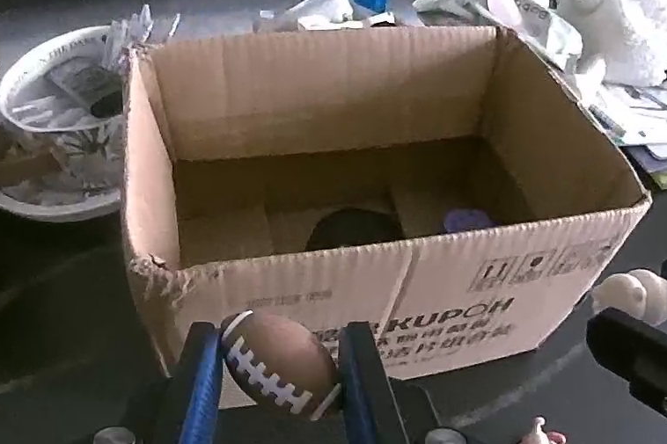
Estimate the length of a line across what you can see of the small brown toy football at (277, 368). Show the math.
Actual span ≈ 1.9 cm
Endpoints: (265, 405), (294, 321)
Apparent span = √((294 − 265)² + (405 − 321)²) = 89 px
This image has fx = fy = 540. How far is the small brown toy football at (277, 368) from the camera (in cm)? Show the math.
Depth = focal length × actual span / apparent span = 540 × 1.9 / 89 = 11.5 cm
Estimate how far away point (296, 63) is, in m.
0.293
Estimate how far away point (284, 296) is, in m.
0.203
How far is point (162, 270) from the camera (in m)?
0.184
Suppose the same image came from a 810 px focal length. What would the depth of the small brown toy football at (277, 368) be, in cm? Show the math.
Depth = focal length × actual span / apparent span = 810 × 1.9 / 89 = 17.3 cm
